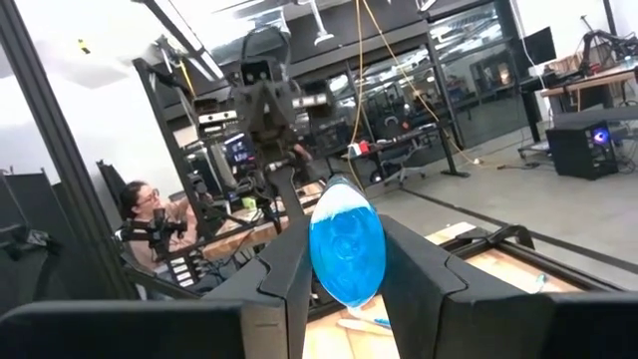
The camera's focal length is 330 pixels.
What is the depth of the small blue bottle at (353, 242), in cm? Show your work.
Physical size ≈ 2.0 cm
Endpoints: (310, 242), (384, 242)
Size in pixels = 384 - 310 = 74 px
Depth = focal length · physical size / size in pixels = 330 · 2.0 / 74 = 8.9 cm
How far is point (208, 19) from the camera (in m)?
3.495
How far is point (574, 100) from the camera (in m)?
3.093
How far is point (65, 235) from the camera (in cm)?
287.3
